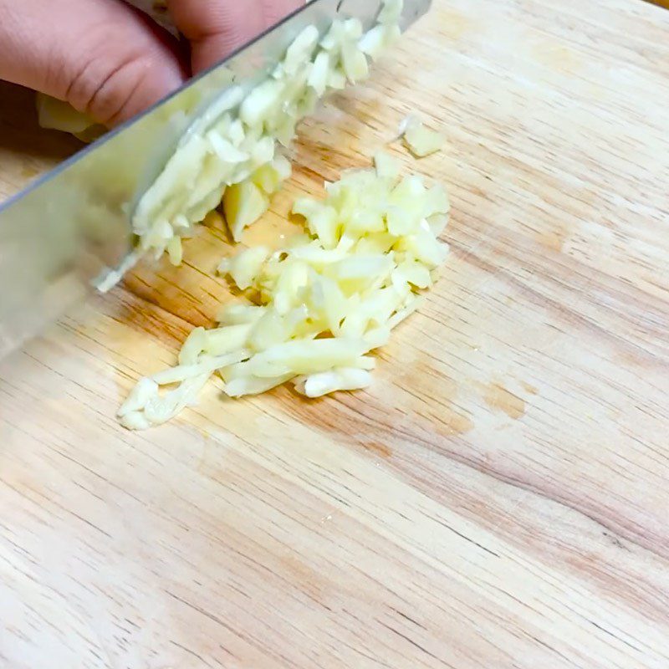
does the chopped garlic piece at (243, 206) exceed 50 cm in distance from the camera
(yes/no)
No.
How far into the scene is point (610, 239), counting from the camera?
Roughly 25.8 cm.
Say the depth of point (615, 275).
It's about 25.3 cm away.
